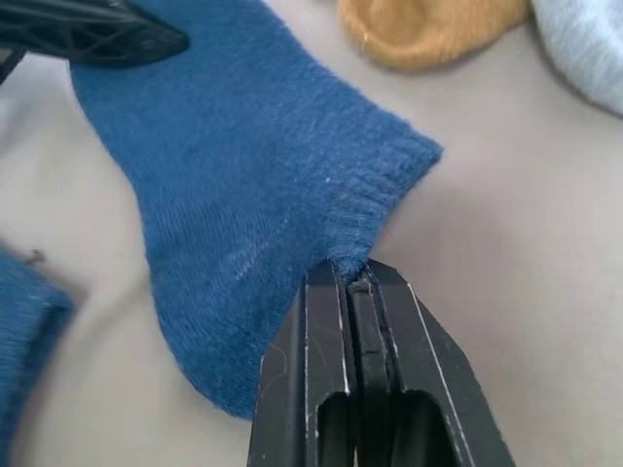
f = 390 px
Point column 296, row 298 or point column 185, row 207, which one's closer?
1. point column 296, row 298
2. point column 185, row 207
Answer:
1.
What's the camera's distance to point column 577, row 238?
1. 10.5 centimetres
2. 5.9 centimetres
Answer:
1.
Depth-wise, which is further back, point column 175, row 354 or point column 270, row 17?
1. point column 270, row 17
2. point column 175, row 354
Answer:
1.
